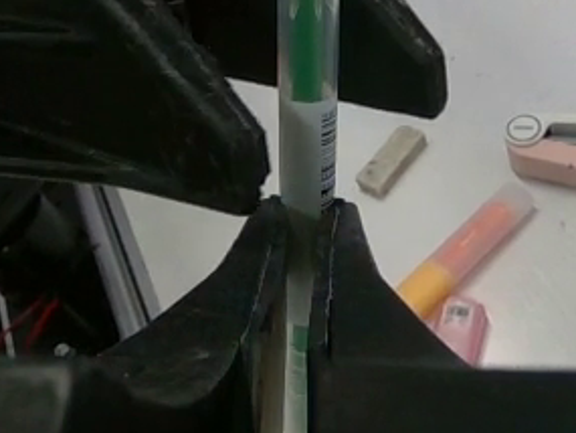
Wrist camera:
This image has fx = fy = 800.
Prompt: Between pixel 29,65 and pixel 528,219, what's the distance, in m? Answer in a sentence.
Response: Going straight from pixel 29,65 to pixel 528,219 covers 0.384 meters.

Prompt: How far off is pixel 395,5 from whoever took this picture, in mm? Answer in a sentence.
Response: The distance from the camera to pixel 395,5 is 138 millimeters.

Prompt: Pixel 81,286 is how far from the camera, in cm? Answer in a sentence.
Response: The estimated depth of pixel 81,286 from the camera is 55.6 centimeters.

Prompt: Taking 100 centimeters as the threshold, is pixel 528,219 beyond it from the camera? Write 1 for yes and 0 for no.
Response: 0

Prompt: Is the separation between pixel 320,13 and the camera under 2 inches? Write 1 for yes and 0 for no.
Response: 0

